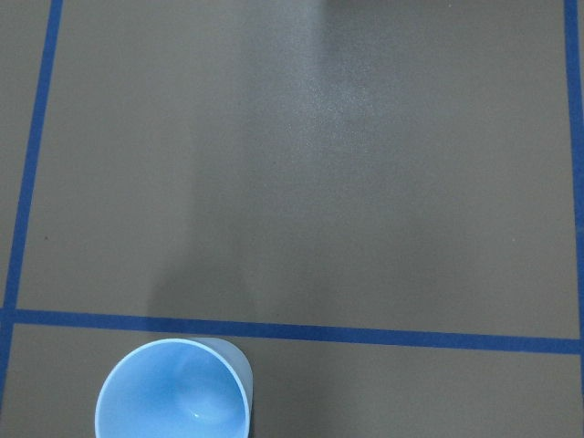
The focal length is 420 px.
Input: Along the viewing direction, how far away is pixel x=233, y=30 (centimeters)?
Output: 32.5 centimeters.
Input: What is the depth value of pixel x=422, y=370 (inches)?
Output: 11.1 inches.
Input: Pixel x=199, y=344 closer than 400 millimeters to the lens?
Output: Yep.
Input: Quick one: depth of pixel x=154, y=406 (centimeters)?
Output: 26.0 centimeters.
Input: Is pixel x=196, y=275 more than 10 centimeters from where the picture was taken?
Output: Yep.
